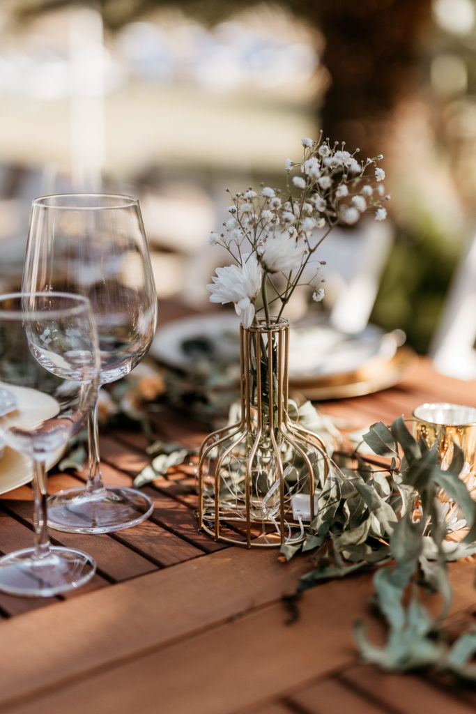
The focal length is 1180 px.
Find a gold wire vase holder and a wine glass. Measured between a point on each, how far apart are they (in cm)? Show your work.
Gold wire vase holder: pixel (260, 453), depth: about 78.3 cm
Wine glass: pixel (120, 314), depth: about 77.9 cm
Difference across the image: about 13.1 cm
Depth difference = 78.3 - 77.9 = 0.4 cm
Distance = sqrt(difference across the image^2 + depth difference^2) = sqrt(13.1^2 + 0.4^2) = 13.1 cm
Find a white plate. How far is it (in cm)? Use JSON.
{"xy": [302, 345], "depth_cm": 110.3}
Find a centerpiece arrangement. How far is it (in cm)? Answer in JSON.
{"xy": [261, 291], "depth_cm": 75.5}
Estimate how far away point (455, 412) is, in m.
0.810
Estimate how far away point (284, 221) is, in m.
0.721
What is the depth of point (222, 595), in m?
0.690
